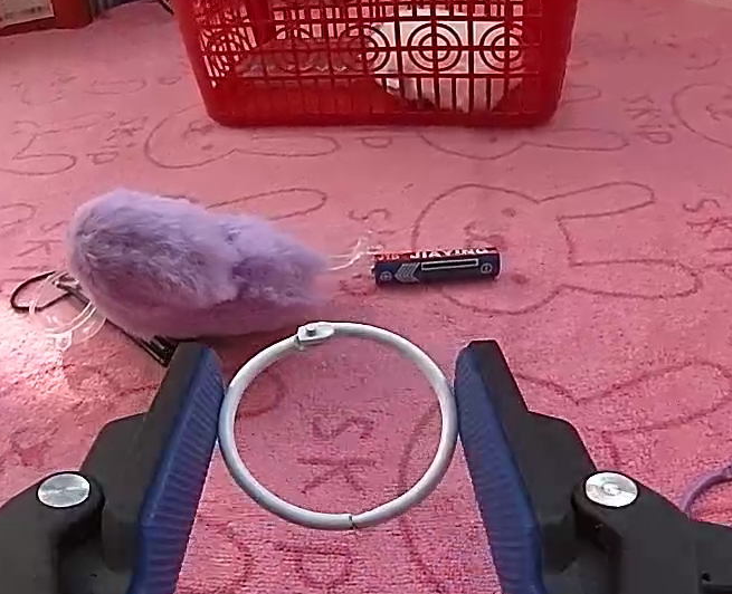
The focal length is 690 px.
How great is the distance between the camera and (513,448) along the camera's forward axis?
0.092m

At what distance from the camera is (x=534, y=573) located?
75mm

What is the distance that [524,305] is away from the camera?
22.3cm

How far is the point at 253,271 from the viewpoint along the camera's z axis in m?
0.182

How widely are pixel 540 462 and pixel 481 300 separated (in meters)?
0.139

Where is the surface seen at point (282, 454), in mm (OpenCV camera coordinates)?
(-22, 44, 184)

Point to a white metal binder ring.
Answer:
[338,430]

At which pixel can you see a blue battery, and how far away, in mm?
(437, 265), 228 mm

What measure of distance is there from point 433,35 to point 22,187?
0.214m

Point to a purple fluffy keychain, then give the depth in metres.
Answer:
[190,270], 0.165 metres

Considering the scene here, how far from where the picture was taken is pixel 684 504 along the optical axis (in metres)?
0.157

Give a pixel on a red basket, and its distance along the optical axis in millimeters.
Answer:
(380, 18), 281 millimeters

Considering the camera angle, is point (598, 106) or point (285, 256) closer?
point (285, 256)

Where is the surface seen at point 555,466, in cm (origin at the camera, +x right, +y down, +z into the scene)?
(2.5, 2.3, 8.8)

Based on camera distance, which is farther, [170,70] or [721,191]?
[170,70]

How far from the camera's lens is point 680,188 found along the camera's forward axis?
265mm

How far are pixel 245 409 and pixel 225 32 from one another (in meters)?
0.187

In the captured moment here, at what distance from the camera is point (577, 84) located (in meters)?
0.352

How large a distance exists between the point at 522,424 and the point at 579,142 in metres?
0.237

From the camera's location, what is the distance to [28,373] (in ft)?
0.695

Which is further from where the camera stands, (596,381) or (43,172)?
(43,172)
